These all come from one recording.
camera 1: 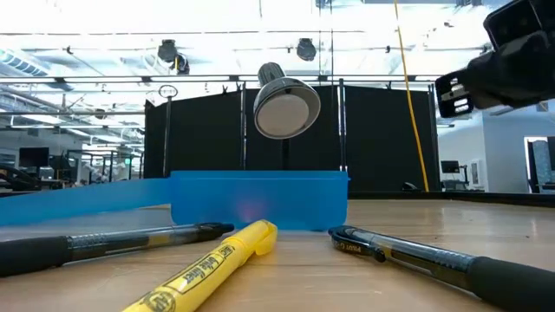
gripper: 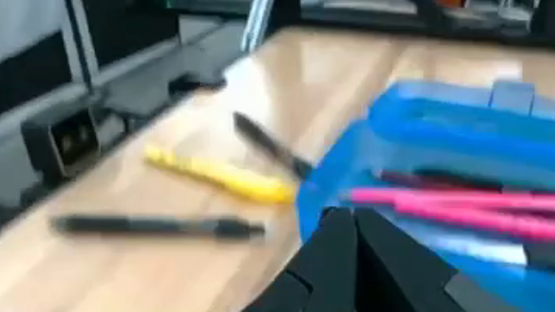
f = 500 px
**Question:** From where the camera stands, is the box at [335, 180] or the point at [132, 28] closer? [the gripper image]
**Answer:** The box at [335, 180].

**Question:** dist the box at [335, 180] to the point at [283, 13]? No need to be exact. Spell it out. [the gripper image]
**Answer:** Forty-four centimetres.

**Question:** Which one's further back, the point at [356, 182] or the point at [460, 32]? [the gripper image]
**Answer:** The point at [460, 32].

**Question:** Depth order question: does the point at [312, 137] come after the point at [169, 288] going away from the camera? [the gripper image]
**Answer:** Yes.

